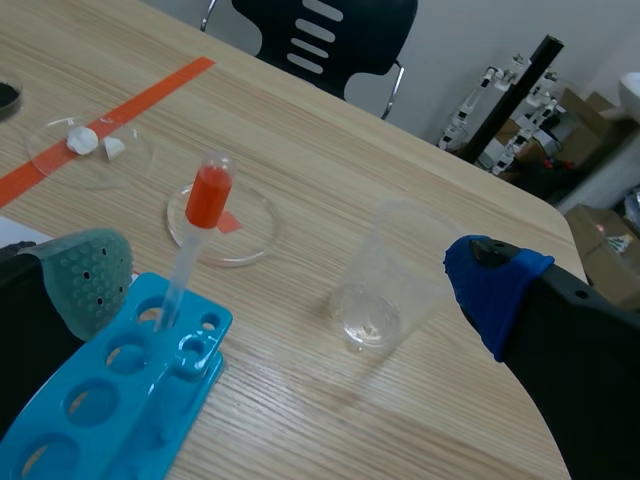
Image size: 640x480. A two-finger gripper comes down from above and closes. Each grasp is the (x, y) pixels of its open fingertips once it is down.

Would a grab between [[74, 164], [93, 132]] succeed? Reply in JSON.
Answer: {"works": true}

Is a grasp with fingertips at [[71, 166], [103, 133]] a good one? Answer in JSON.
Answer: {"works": true}

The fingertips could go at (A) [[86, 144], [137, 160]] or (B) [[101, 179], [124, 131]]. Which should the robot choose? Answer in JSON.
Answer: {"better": "B", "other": "blocked"}

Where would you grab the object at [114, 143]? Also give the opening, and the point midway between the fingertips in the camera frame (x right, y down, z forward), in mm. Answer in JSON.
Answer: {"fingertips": [[100, 175], [123, 135]], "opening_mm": 56, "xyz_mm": [-179, -70, 325]}

